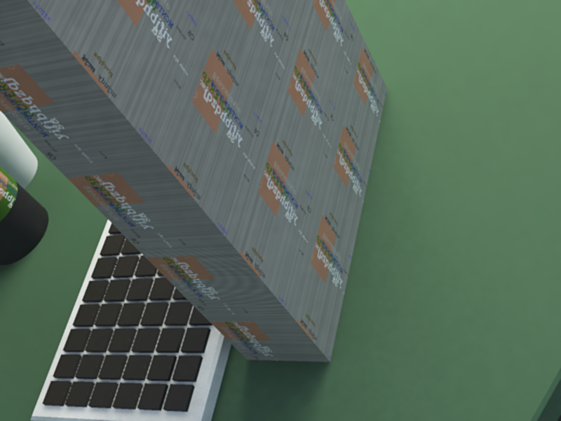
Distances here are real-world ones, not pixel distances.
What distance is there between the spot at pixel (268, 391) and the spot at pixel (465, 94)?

239 mm

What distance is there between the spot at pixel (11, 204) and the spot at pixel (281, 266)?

290 mm

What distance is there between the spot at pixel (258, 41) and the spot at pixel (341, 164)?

116 mm

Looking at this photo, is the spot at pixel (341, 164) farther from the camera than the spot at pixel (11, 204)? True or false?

False

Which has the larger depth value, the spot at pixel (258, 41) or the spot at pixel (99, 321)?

The spot at pixel (99, 321)

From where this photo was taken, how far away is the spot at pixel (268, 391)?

495 mm

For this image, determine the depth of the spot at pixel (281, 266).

441 mm

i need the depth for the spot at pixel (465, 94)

567 mm

